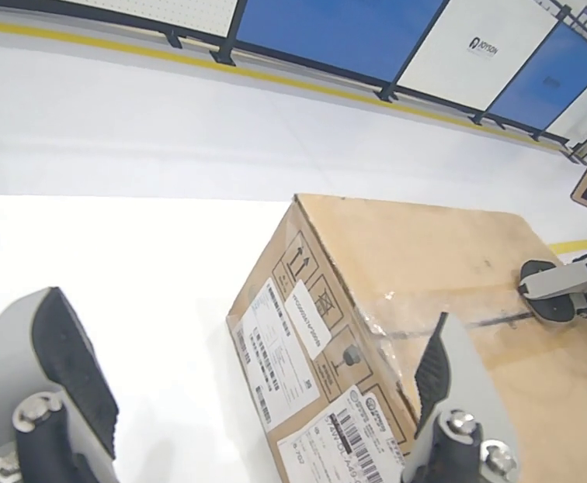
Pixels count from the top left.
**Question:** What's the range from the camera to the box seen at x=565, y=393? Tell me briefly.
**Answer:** Maybe 0.26 m.

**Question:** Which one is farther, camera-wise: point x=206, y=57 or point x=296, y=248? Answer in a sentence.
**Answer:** Point x=206, y=57 lies farther out.

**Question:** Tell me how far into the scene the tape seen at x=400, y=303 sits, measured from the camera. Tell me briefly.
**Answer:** 0.23 m or so.

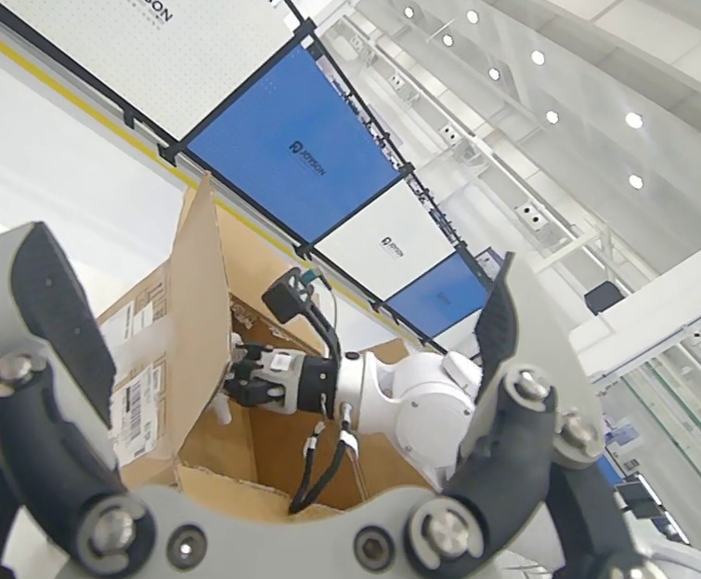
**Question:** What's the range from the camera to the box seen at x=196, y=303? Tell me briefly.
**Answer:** Maybe 0.35 m.

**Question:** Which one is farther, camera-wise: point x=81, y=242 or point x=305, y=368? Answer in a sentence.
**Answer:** Point x=81, y=242 lies farther out.

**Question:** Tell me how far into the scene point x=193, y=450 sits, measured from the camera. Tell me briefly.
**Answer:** 0.56 m or so.

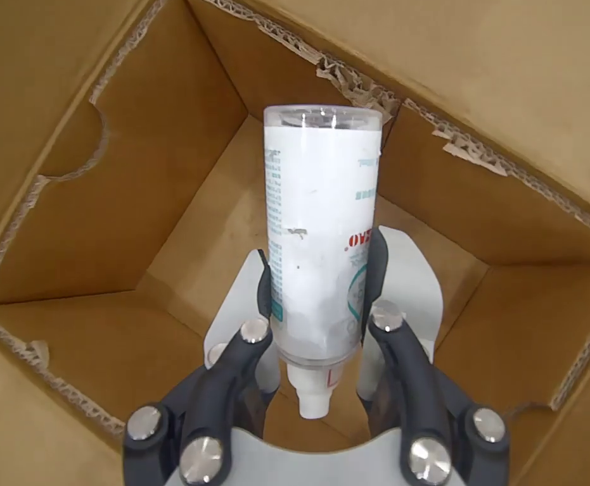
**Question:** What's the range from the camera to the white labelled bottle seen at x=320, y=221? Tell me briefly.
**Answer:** Maybe 0.09 m.

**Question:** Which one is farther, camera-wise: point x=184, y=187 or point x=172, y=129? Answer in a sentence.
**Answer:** Point x=184, y=187 lies farther out.

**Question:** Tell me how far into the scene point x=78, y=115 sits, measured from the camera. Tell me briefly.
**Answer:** 0.17 m or so.

